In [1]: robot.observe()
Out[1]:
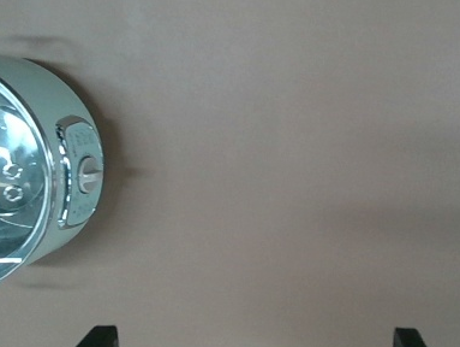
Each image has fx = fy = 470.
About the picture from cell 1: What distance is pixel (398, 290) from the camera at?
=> ~58.4 cm
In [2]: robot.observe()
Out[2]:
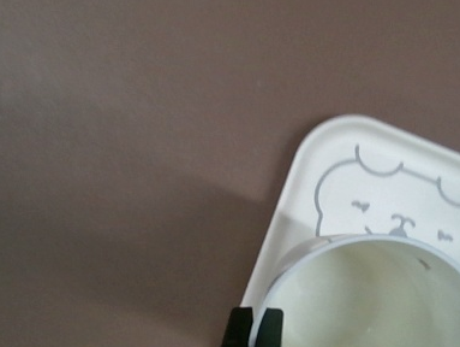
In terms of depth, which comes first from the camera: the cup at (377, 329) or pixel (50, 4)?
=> The cup at (377, 329)
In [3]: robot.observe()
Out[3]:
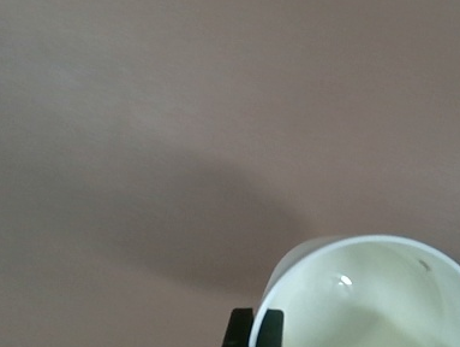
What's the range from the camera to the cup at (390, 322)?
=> ~19.8 cm
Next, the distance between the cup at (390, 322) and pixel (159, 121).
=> ~17.1 cm
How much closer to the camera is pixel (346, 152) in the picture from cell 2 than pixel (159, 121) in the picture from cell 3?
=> 3.9 cm
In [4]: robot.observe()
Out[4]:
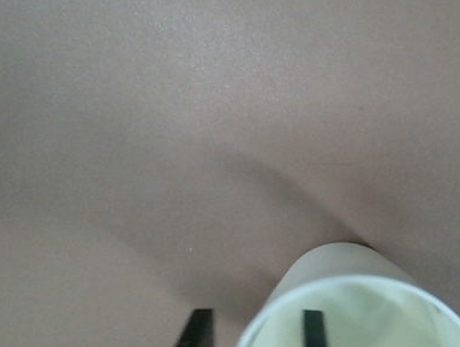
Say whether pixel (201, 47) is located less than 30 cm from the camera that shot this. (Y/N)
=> Y
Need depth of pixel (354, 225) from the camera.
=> ~20.7 cm
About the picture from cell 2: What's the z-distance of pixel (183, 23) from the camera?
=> ~25.3 cm
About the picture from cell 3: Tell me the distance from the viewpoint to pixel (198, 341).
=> ~28.4 cm
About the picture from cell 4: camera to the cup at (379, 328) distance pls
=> ~20.9 cm
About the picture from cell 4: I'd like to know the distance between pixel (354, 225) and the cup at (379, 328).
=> ~4.9 cm
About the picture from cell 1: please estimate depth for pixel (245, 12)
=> ~55.5 cm
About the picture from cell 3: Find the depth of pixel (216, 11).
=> ~27.7 cm
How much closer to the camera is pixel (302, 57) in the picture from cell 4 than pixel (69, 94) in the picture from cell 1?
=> 35.9 cm
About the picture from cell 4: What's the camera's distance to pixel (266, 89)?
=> ~20.8 cm
